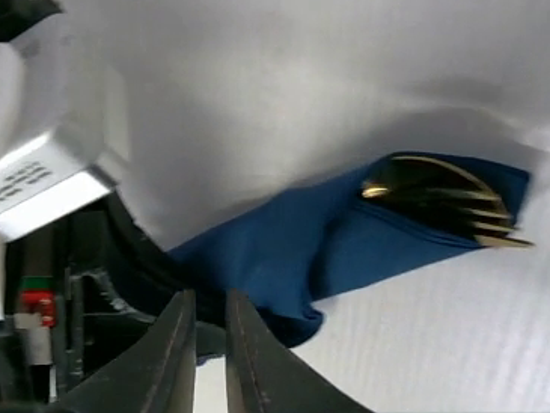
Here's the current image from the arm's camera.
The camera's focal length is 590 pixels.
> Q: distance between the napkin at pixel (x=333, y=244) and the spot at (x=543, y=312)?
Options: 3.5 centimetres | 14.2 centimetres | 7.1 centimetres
7.1 centimetres
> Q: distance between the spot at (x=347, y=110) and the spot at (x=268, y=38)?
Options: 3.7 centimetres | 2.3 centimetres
3.7 centimetres
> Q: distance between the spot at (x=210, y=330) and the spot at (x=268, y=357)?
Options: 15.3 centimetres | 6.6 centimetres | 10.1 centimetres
15.3 centimetres
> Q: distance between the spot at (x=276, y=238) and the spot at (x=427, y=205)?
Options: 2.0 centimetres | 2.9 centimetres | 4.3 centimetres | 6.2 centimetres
6.2 centimetres
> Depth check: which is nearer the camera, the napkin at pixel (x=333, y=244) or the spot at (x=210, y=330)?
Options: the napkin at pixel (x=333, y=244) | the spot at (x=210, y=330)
the napkin at pixel (x=333, y=244)
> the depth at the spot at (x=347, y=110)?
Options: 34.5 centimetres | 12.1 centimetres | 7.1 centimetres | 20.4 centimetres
20.4 centimetres
